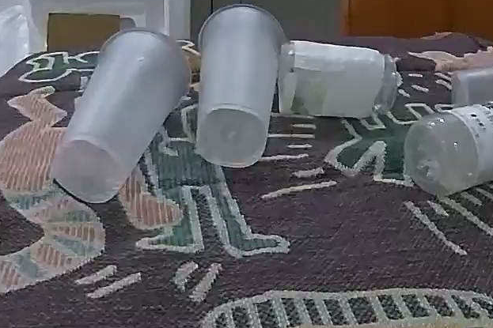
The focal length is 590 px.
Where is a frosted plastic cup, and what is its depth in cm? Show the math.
Pixel: (141, 77)
Endpoints: (84, 91), (152, 137)
Span in pixels = sqrt((152 - 84)^2 + (137 - 91)^2) = 82 px
Actual span ≈ 6.2 cm
Depth = focal length * actual span / span in pixels = 590 * 6.2 / 82 = 44.6 cm
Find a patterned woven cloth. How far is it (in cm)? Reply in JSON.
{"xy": [263, 323], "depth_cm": 31.2}
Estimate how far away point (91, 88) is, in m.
0.423
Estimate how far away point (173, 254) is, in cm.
35.9
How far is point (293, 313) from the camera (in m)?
0.318
